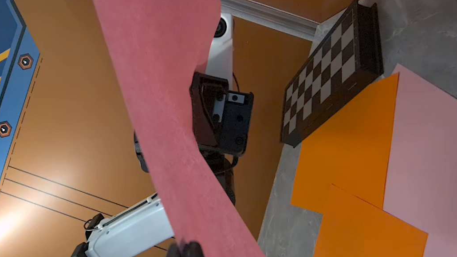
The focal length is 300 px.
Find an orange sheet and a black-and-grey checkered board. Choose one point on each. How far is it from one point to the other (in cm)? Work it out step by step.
Orange sheet: pixel (346, 151), depth ≈ 51.6 cm
Black-and-grey checkered board: pixel (331, 78), depth ≈ 57.0 cm
Offset across the image ≈ 11.8 cm
Depth offset = 57.0 − 51.6 = 5.4 cm
Total distance = √(offset across the image² + depth offset²) = √(11.8² + 5.4²) = 13.0 cm
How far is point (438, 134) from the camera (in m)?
0.343
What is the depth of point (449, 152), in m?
0.322
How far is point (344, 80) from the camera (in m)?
0.516
